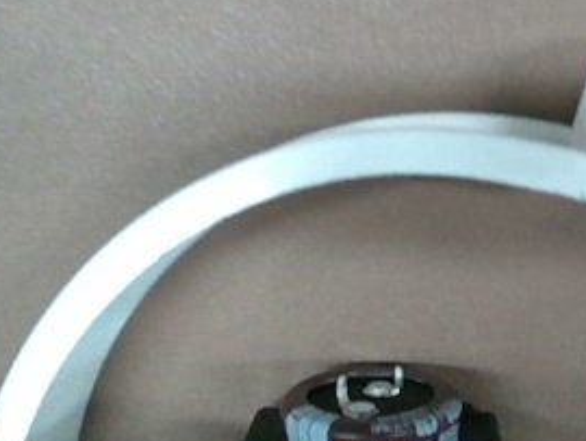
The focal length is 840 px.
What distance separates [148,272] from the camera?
0.497 ft

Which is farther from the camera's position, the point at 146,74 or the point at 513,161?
the point at 146,74

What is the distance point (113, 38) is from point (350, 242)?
0.059 meters

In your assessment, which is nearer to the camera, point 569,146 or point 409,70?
point 569,146

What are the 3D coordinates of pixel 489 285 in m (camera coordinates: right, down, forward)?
(0.037, 0.012, 0.154)

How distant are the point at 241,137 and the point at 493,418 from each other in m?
0.070

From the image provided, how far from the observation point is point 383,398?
0.145 metres

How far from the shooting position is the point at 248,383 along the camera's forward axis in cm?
16.7

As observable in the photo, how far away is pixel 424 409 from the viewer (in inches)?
5.52

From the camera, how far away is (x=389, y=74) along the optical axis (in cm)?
15.3

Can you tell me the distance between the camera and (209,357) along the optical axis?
0.168 metres

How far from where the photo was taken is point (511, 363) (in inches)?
6.13

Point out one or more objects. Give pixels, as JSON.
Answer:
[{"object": "curved white plastic strip", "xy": [272, 194]}]

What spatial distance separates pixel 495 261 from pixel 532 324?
0.014 m

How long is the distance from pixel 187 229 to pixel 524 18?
70 mm

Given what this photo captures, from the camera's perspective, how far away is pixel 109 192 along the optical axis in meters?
0.167

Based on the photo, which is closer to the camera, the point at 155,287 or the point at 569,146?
the point at 569,146

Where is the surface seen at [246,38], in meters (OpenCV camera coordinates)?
(-0.008, -0.034, 0.158)
